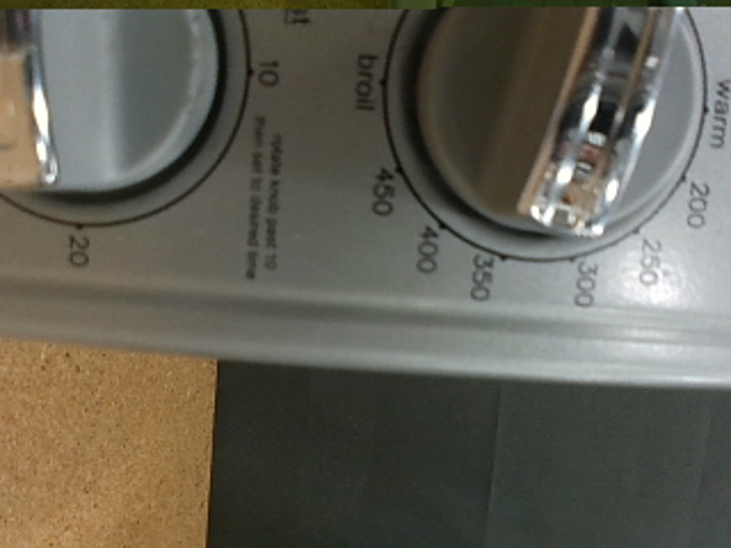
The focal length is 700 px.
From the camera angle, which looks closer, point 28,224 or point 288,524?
point 28,224

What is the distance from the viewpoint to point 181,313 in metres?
0.096

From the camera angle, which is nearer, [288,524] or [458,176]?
[458,176]

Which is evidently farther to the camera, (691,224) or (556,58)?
(691,224)

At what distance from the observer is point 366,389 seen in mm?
468

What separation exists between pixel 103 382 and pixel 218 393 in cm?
15.9

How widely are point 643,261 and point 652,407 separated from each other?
0.370 m

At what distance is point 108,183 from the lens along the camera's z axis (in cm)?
8.9

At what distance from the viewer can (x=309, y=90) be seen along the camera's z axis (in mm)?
92

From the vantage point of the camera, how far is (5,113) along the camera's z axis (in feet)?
0.245

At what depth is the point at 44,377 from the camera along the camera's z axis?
0.287 m

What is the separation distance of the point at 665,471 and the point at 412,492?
0.527 ft

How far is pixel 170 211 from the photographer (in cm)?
9.4

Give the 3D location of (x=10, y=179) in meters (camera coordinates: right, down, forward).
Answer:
(-0.040, -0.010, 0.078)

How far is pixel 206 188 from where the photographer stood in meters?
0.094

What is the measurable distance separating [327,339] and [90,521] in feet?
0.968

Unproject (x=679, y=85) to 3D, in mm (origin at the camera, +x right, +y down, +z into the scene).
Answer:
(38, -23, 87)

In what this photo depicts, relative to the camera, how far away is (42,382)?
286mm

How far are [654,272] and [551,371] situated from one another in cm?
1.9

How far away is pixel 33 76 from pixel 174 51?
0.018m

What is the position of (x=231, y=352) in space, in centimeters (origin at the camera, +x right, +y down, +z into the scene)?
(-2.0, 1.1, 9.7)

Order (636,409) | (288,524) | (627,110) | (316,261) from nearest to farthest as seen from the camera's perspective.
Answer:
(627,110)
(316,261)
(636,409)
(288,524)

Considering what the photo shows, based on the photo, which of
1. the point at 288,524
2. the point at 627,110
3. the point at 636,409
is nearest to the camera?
the point at 627,110
